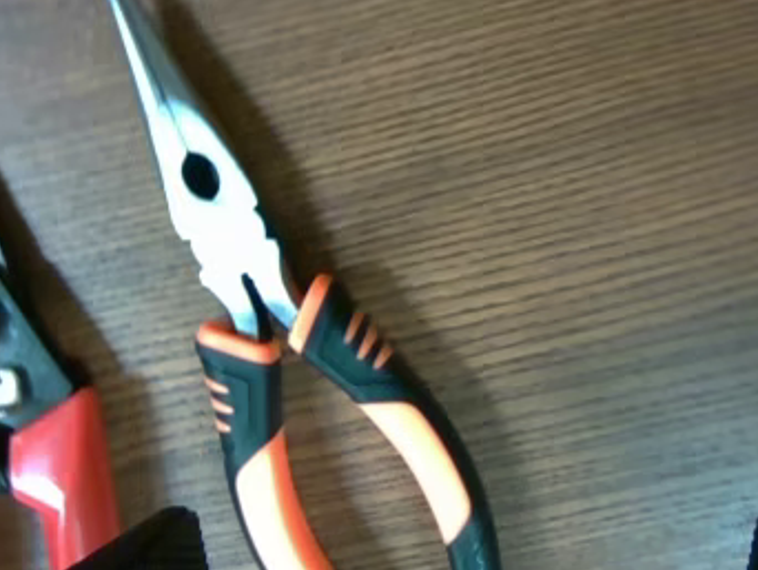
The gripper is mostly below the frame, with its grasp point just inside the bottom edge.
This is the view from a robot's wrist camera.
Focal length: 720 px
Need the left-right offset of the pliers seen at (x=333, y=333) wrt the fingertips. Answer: About 3.1 centimeters left, I think.
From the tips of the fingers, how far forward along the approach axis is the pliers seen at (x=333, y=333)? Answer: It's 6.5 centimeters.
